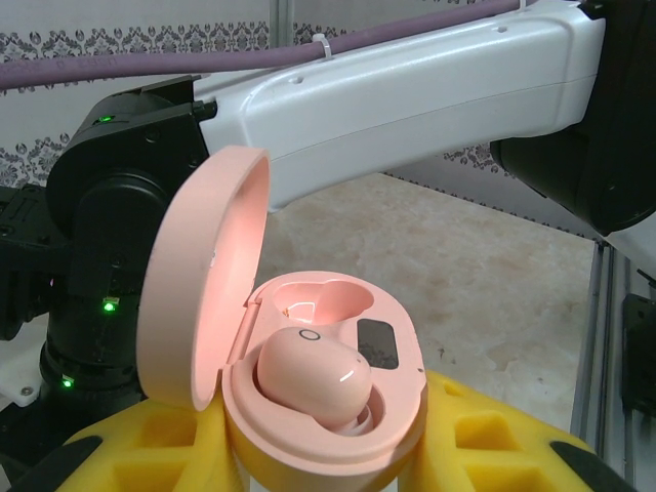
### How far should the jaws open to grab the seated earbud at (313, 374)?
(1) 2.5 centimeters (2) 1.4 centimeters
(2)

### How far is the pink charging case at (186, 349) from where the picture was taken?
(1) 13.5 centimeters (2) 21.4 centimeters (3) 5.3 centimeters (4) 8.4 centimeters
(3)

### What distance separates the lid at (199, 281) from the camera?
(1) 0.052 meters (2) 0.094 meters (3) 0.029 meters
(1)

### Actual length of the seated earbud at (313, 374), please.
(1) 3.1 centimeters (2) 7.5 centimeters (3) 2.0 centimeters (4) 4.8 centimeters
(3)

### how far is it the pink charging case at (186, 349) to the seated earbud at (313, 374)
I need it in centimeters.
2.3 centimeters

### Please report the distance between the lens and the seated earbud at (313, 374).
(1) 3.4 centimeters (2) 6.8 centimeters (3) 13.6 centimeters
(2)

